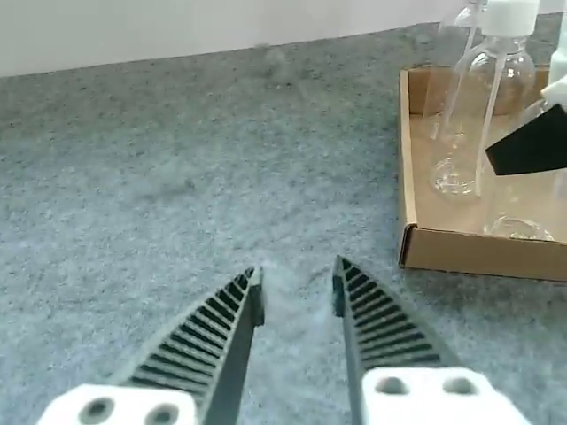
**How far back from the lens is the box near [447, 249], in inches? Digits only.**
8.7

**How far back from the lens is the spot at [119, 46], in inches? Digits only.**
17.0

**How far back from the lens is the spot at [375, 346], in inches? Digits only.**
3.5

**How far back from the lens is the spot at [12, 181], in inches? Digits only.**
13.3

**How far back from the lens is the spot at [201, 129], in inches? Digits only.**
13.8

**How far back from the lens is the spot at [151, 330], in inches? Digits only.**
9.3

